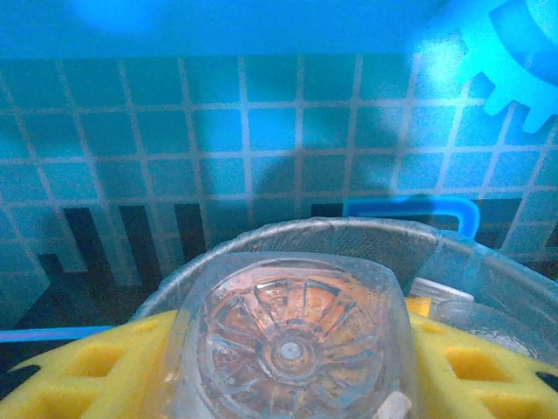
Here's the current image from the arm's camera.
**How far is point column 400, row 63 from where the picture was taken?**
21.7 centimeters

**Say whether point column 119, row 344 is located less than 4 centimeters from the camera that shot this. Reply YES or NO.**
NO

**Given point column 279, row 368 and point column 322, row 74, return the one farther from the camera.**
Point column 322, row 74

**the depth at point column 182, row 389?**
6.9 centimeters

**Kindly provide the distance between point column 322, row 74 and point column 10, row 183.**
23.8 centimeters

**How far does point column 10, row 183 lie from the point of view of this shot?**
24.8 centimeters

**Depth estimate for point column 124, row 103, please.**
22.2 centimeters

